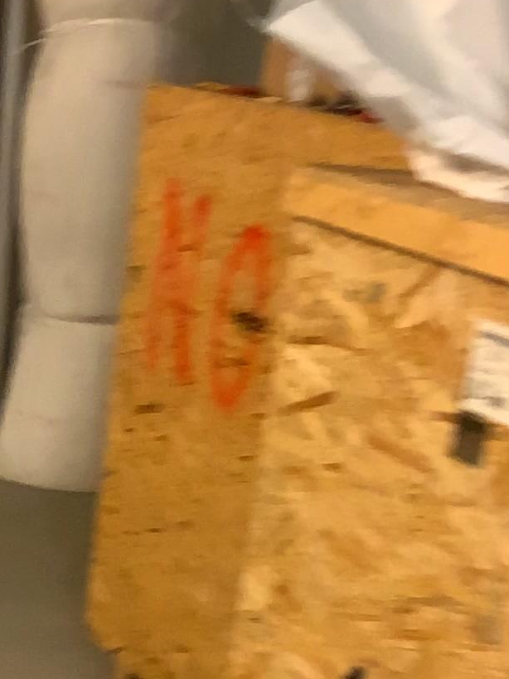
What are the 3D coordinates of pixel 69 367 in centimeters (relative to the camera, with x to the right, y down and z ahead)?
(-62, 9, 437)

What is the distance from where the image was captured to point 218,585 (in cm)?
270

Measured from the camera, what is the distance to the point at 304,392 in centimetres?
175

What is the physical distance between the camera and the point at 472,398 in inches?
58.2

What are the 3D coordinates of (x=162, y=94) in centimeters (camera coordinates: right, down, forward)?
(-20, -52, 286)

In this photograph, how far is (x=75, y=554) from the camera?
154 inches

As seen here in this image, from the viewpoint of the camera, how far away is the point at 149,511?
288 centimetres

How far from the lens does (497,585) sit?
57.1 inches

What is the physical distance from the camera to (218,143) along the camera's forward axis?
2673 millimetres

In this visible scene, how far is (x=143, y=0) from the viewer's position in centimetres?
418

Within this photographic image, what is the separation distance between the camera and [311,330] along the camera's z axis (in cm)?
173
